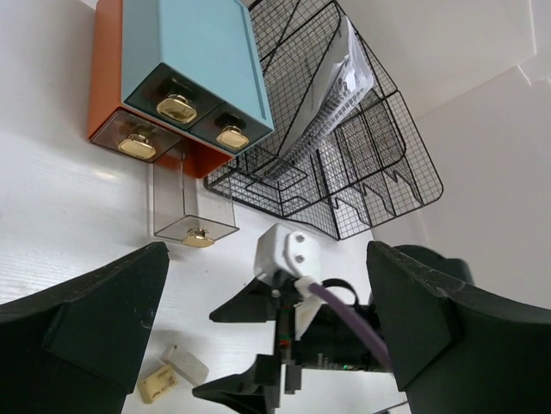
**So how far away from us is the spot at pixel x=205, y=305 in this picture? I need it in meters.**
Roughly 0.416 m.

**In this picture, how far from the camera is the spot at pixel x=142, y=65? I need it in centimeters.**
I'd estimate 32.1 cm.

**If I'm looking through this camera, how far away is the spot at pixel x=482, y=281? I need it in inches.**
Maybe 31.2 in.

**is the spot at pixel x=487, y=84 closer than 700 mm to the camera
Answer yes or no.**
no

